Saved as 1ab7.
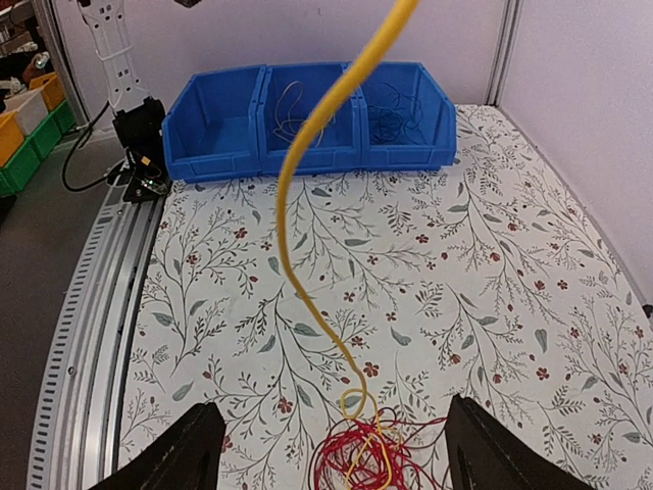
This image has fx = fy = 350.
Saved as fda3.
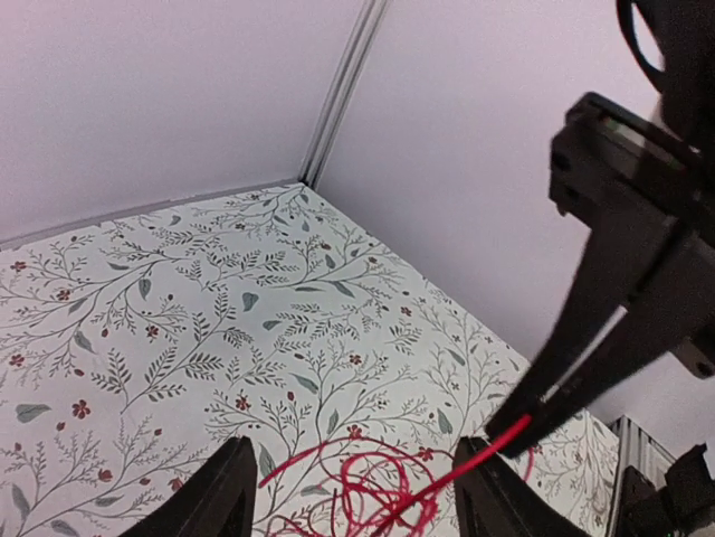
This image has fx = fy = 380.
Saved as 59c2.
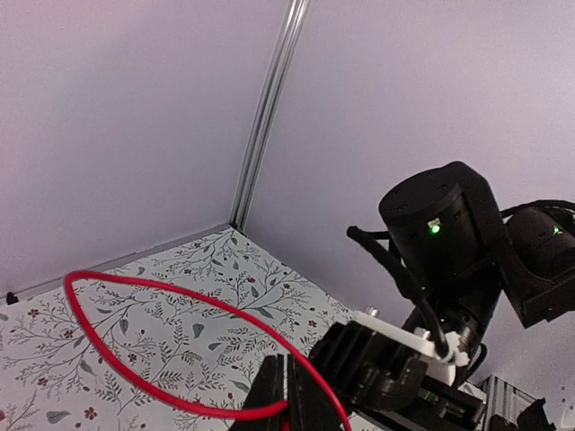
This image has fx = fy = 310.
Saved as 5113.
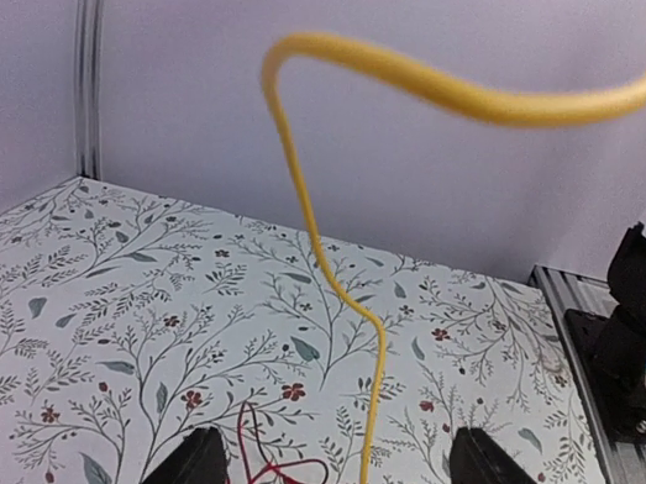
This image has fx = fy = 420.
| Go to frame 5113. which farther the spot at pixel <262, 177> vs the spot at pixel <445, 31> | The spot at pixel <262, 177>. |
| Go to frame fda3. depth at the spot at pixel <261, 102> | 0.543 metres. |
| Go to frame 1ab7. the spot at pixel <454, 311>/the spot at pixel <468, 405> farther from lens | The spot at pixel <454, 311>. |
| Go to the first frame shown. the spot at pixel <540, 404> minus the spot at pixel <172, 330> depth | -0.073 metres. |
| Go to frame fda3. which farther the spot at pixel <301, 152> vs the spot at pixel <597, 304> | The spot at pixel <301, 152>. |
